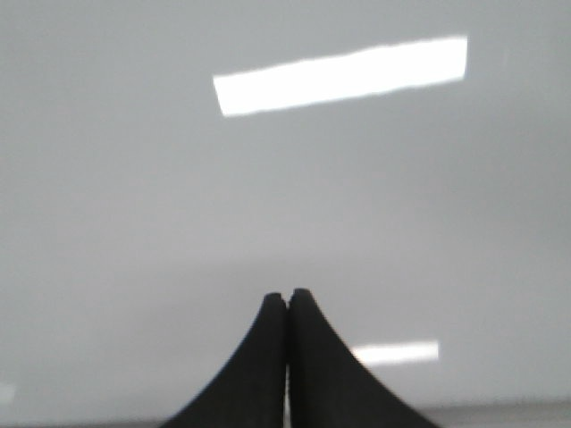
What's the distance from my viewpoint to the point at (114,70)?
Depth: 24.4cm.
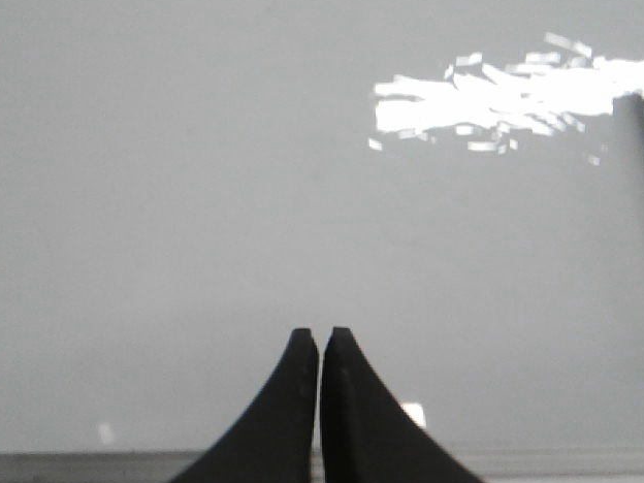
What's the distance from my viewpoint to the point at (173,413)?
Depth: 21.0cm.
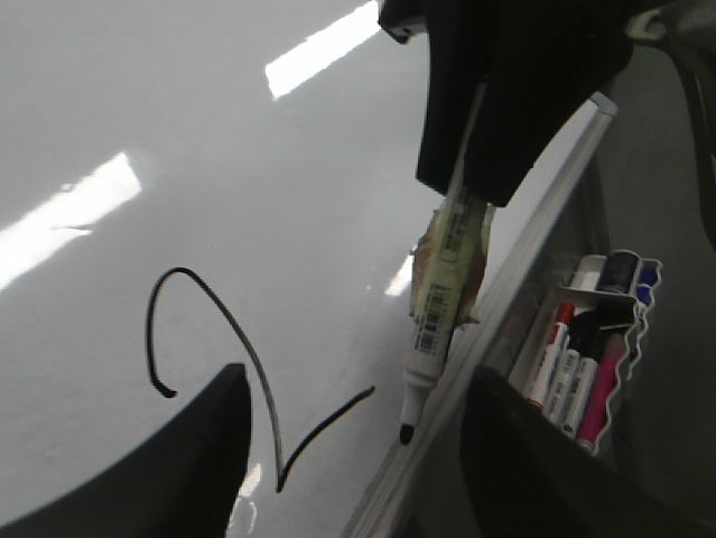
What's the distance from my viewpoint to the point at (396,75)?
Depth: 44.9cm.
